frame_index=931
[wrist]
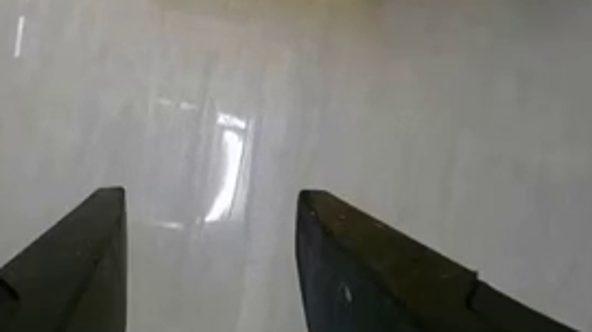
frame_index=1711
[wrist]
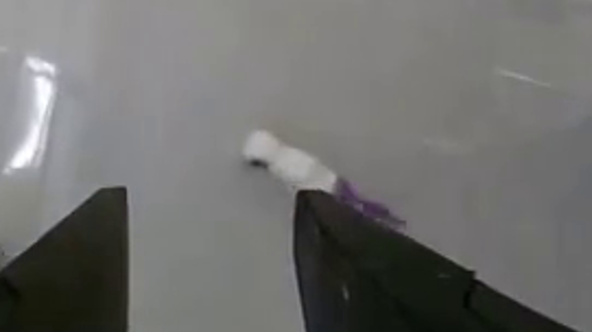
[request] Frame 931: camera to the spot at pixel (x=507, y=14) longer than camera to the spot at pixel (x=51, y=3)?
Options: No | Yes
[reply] Yes
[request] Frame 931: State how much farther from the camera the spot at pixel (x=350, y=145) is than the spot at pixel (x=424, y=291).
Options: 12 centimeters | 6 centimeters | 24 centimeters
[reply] 24 centimeters
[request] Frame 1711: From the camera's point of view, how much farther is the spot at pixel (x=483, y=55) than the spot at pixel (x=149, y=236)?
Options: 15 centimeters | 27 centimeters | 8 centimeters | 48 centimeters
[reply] 8 centimeters
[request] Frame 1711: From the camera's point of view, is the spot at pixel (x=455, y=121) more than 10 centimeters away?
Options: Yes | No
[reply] Yes
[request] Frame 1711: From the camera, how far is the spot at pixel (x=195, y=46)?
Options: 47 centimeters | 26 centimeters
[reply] 26 centimeters
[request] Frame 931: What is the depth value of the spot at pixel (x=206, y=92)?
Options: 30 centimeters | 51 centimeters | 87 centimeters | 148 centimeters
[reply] 30 centimeters
